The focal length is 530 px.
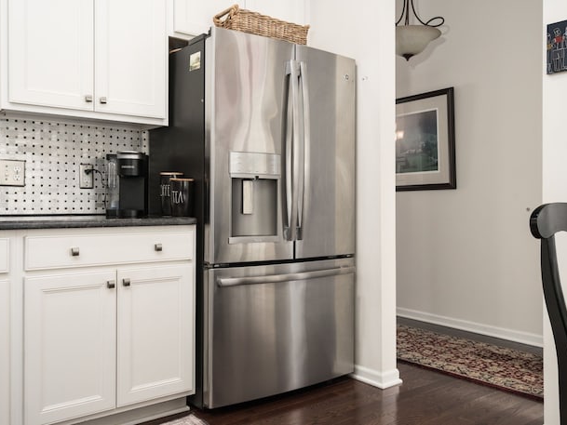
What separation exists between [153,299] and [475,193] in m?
2.64

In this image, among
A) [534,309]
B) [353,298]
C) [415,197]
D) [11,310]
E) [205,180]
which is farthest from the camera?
[415,197]

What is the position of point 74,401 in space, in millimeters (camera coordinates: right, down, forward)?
(-850, 771, 2157)

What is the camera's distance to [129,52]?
8.39 feet

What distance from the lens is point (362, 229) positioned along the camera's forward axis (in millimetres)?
2978

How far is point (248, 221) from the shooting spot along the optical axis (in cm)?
259

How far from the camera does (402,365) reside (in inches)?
127

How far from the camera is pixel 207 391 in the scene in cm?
245

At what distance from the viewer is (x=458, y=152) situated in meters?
4.06

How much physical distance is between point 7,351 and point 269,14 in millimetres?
2184

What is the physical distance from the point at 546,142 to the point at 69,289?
2.03 metres

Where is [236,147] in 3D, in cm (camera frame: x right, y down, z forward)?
(-22, -31, 250)

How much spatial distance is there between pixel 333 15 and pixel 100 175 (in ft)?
5.33

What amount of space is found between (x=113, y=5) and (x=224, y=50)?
0.58m

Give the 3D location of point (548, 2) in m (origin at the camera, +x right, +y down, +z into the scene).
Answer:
(1.08, -0.85, 2.12)

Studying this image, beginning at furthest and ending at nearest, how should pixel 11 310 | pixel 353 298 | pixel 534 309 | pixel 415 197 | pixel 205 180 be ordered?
pixel 415 197 > pixel 534 309 > pixel 353 298 > pixel 205 180 > pixel 11 310

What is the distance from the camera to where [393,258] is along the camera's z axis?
296 centimetres

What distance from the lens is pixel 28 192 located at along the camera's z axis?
259cm

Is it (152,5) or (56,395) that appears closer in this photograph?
(56,395)

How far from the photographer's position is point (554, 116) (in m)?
2.12

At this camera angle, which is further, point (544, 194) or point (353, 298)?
point (353, 298)

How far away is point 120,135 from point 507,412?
241cm

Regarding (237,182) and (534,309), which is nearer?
(237,182)
